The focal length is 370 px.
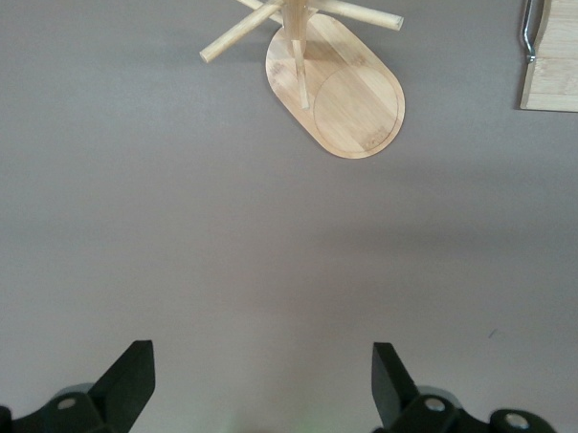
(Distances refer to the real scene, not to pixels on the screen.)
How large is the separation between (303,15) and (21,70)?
0.450m

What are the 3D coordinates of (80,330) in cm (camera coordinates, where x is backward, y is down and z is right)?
(-63.0, 19.7, -36.0)

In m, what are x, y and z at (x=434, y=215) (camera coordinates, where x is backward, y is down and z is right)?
(-0.570, -0.001, 0.224)

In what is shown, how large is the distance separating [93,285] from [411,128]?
0.562 m

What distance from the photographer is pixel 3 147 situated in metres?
0.559

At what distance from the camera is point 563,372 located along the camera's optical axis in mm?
628

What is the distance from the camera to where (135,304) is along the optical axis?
0.616 metres

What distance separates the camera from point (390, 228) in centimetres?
57.6

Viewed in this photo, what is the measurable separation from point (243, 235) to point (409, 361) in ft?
1.170

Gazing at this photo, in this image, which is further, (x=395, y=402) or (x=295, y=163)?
(x=295, y=163)

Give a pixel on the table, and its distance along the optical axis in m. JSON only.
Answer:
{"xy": [261, 369], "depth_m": 0.640}

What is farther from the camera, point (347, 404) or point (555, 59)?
point (347, 404)

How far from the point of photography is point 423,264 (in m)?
0.588

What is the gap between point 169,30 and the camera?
0.517 m

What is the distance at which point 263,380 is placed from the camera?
0.645 metres

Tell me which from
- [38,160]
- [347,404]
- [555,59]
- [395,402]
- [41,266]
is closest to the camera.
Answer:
[395,402]

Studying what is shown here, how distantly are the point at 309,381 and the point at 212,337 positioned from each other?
7.33 inches

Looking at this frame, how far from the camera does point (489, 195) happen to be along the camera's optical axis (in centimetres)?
56.1
